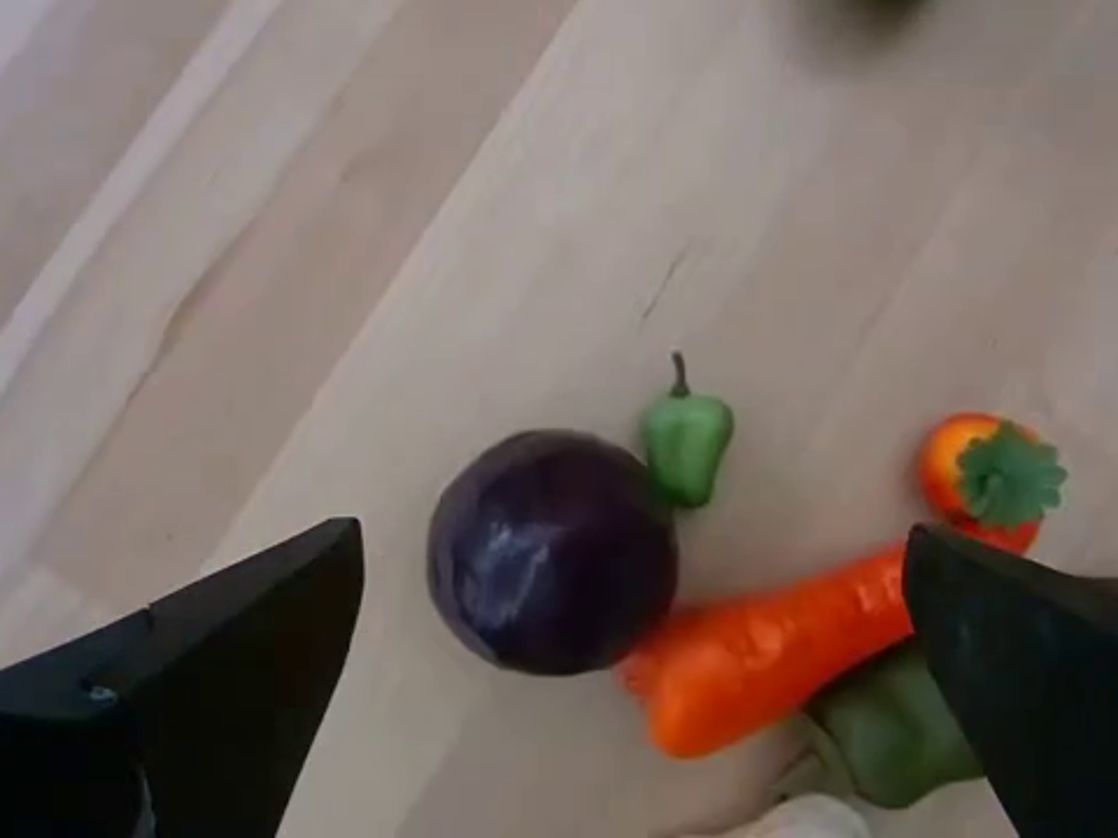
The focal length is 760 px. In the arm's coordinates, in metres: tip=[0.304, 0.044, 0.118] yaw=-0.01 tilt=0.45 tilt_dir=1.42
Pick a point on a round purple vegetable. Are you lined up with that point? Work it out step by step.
Round purple vegetable: pixel (553, 552)
Where the gripper would land: (562, 534)
Error right in the image ≈ -0.002 m
Error up in the image ≈ -0.005 m
Image right, in the arm's axes = (cos(yaw), sin(yaw)) = (cos(-0.01), sin(-0.01)) = (1.000, -0.010)
Image up, in the arm's axes = (-sin(yaw), cos(yaw)) = (0.010, 1.000)
Move = error right × image right + error up × image up = -0.002 × (1.000, -0.010) + (-0.005) × (0.010, 1.000) = (-0.002, -0.005) m
New position = tip + move = (0.304, 0.044) + (-0.002, -0.005) = (0.302, 0.039) m
Distance to move = √((-0.002)² + (-0.005)²) = 0.005 m
Lined up (within 0.02 m)? 0.005 < 0.02, so yes
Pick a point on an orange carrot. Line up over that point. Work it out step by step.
Orange carrot: pixel (781, 657)
Where the gripper would land: (562, 534)
Error right in the image ≈ 0.063 m
Error up in the image ≈ -0.035 m
Image right, in the arm's axes = (cos(yaw), sin(yaw)) = (cos(-0.01), sin(-0.01)) = (1.000, -0.010)
Image up, in the arm's axes = (-sin(yaw), cos(yaw)) = (0.010, 1.000)
Move = error right × image right + error up × image up = 0.063 × (1.000, -0.010) + (-0.035) × (0.010, 1.000) = (0.063, -0.036) m
New position = tip + move = (0.304, 0.044) + (0.063, -0.036) = (0.367, 0.008) m
Distance to move = √(0.063² + (-0.036)²) = 0.073 m
Lined up already (within 0.02 m)? 0.073 ≥ 0.02, so no
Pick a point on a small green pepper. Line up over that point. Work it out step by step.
Small green pepper: pixel (688, 443)
Where the gripper would land: (562, 534)
Error right in the image ≈ 0.040 m
Error up in the image ≈ 0.024 m
Image right, in the arm's axes = (cos(yaw), sin(yaw)) = (cos(-0.01), sin(-0.01)) = (1.000, -0.010)
Image up, in the arm's axes = (-sin(yaw), cos(yaw)) = (0.010, 1.000)
Move = error right × image right + error up × image up = 0.040 × (1.000, -0.010) + 0.024 × (0.010, 1.000) = (0.040, 0.024) m
New position = tip + move = (0.304, 0.044) + (0.040, 0.024) = (0.344, 0.068) m
Distance to move = √(0.040² + 0.024²) = 0.047 m
Lined up already (within 0.02 m)? 0.047 ≥ 0.02, so no
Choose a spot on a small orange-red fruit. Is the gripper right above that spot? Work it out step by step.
Small orange-red fruit: pixel (984, 469)
Where the gripper would land: (562, 534)
Error right in the image ≈ 0.129 m
Error up in the image ≈ 0.017 m
Image right, in the arm's axes = (cos(yaw), sin(yaw)) = (cos(-0.01), sin(-0.01)) = (1.000, -0.010)
Image up, in the arm's axes = (-sin(yaw), cos(yaw)) = (0.010, 1.000)
Move = error right × image right + error up × image up = 0.129 × (1.000, -0.010) + 0.017 × (0.010, 1.000) = (0.129, 0.016) m
New position = tip + move = (0.304, 0.044) + (0.129, 0.016) = (0.433, 0.060) m
Distance to move = √(0.129² + 0.016²) = 0.130 m
Lined up (within 0.02 m)? 0.130 ≥ 0.02, so no
